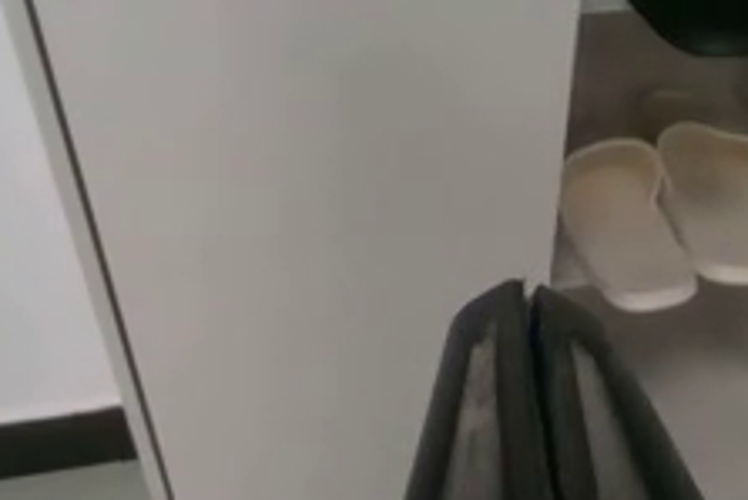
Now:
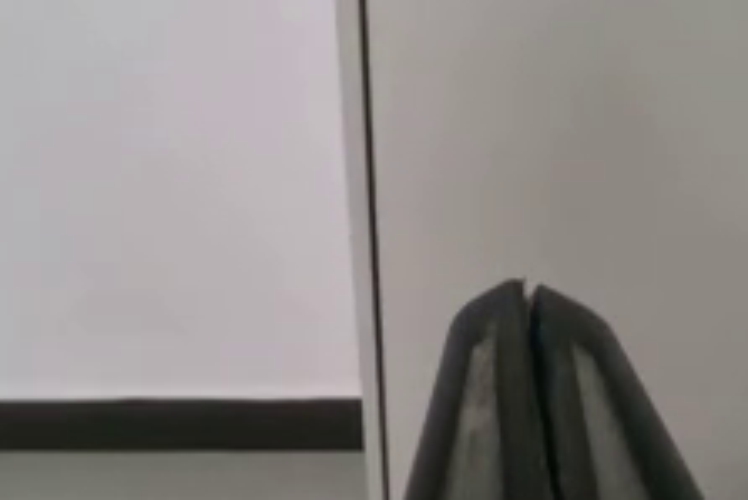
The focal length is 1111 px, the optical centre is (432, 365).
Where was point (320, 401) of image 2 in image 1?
[111, 414]
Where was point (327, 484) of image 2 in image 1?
[131, 497]
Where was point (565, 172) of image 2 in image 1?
[257, 139]
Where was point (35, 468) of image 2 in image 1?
out of view
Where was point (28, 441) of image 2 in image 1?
out of view
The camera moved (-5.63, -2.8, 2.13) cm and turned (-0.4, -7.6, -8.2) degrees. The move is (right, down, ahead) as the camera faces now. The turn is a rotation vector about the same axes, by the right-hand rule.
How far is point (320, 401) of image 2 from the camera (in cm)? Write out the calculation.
In image 1: (111, 414)
Lens distortion: small
Without the rotation = (111, 414) rotated by (0.4, 7.6, 8.2) degrees = (262, 370)
Disparity in x = 262 − 320 = -58 px
Pixels from centre = 262 − 432 = -170 px
Depth = (focal length × move right − pixels from centre × move ahead) / disparity = (1111 × (-5.63) − (-170) × 2.13) / (-58) = (-6254.93 − (-362.1)) / (-58) = -5892.83 / (-58) = 101.6 cm
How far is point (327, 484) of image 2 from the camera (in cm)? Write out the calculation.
In image 1: (131, 497)
Lens distortion: small
Without the rotation = (131, 497) rotated by (0.4, 7.6, 8.2) degrees = (270, 453)
Disparity in x = 270 − 327 = -57 px
Pixels from centre = 270 − 432 = -162 px
Depth = (focal length × move right − pixels from centre × move ahead) / disparity = (1111 × (-5.63) − (-162) × 2.13) / (-57) = (-6254.93 − (-345.06)) / (-57) = -5909.87 / (-57) = 103.7 cm
